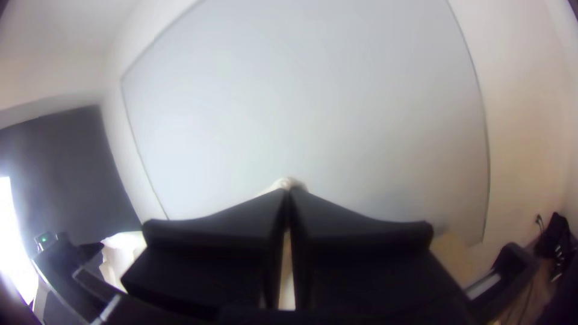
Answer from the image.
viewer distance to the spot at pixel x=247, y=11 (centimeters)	72.4
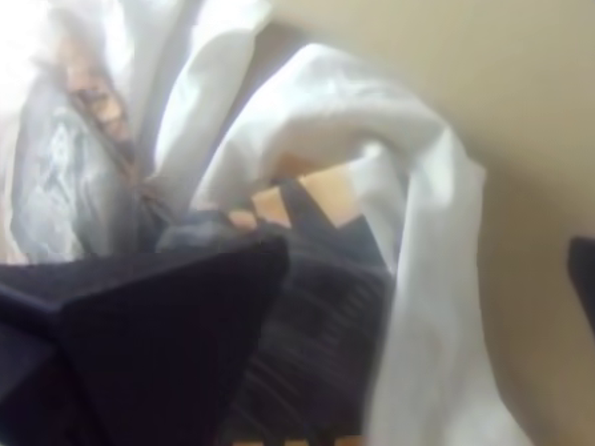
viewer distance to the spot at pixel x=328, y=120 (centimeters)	24.3
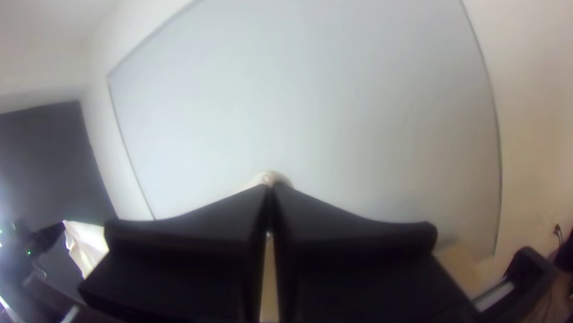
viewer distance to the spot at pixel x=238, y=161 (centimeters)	98.2
